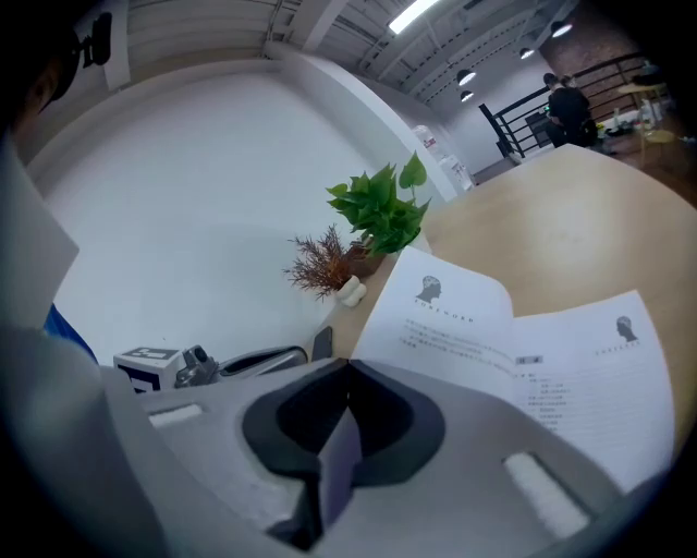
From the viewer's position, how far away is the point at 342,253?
1.649ft

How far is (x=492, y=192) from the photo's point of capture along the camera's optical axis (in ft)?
1.367

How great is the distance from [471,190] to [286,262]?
0.844m

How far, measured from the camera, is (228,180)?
0.549m

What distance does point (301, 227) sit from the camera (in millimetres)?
706

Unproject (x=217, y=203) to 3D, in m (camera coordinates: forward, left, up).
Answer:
(0.516, 0.535, 0.294)

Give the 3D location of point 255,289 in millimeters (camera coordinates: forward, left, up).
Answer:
(553, 352, -47)

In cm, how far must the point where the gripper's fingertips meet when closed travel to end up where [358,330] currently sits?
32.3

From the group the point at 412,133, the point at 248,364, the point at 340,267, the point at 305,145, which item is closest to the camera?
the point at 248,364

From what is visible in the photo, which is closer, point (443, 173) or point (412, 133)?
point (412, 133)

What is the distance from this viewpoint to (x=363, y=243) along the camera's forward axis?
706 millimetres

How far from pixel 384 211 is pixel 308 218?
19.79 inches

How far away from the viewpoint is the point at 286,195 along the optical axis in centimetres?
69.4

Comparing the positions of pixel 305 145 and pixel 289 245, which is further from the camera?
pixel 305 145

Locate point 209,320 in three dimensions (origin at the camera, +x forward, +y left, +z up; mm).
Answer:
(443, 478, -151)

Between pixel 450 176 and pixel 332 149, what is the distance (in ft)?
4.230

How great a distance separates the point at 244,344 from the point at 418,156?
162.0cm

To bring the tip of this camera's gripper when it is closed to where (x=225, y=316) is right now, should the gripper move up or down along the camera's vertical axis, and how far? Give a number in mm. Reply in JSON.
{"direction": "down", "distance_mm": 86}

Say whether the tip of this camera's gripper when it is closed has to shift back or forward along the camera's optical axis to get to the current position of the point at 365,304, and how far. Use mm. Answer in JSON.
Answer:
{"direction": "forward", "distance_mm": 401}

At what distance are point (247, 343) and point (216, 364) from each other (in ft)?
1.376

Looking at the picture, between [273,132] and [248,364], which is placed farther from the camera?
[273,132]

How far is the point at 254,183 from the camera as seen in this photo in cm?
61.5

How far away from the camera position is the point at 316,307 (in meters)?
0.666

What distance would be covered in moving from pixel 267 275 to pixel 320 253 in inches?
10.11

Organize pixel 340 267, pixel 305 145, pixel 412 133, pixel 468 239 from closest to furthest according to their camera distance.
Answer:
1. pixel 468 239
2. pixel 340 267
3. pixel 305 145
4. pixel 412 133

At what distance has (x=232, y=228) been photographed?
0.540 metres

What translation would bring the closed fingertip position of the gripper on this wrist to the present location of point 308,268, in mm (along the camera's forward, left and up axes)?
(397, 125, 78)
